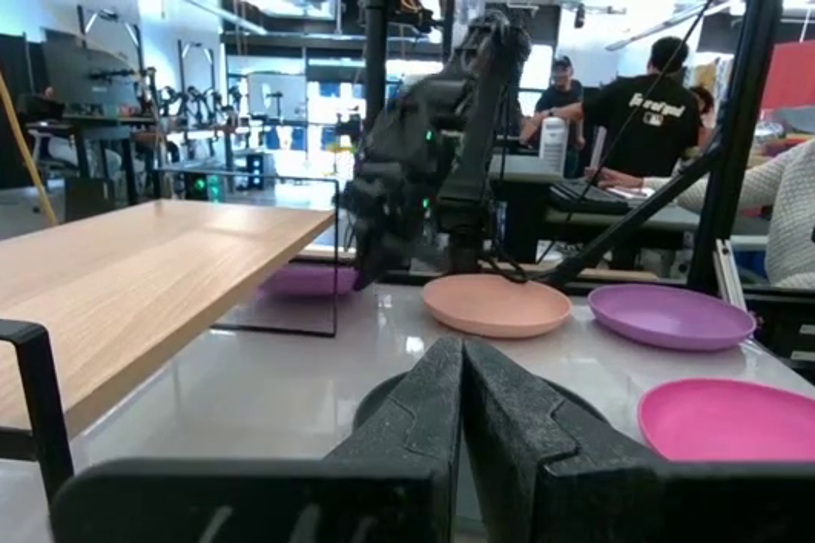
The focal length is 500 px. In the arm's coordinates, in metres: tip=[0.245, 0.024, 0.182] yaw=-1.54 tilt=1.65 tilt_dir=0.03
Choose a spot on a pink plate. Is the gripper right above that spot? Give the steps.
Pink plate: pixel (709, 419)
Where the gripper would land: below the image
Gap right in the image ≈ 0.250 m
Gap up in the image ≈ 0.280 m
Image right, in the arm's axes = (cos(yaw), sin(yaw)) = (cos(-1.54), sin(-1.54)) = (0.031, -1.000)
Image up, in the arm's axes = (-sin(yaw), cos(yaw)) = (1.000, 0.031)
Move = gap right * image right + gap up * image up = 0.250 * (0.031, -1.000) + 0.280 * (1.000, 0.031) = (0.288, -0.241) m
New position = tip + move = (0.245, 0.024) + (0.288, -0.241) = (0.533, -0.217) m
Length of the move = sqrt(0.288^2 + (-0.241)^2) = 0.376 m
Lined up (within 0.02 m)? 0.376 >= 0.02, so no
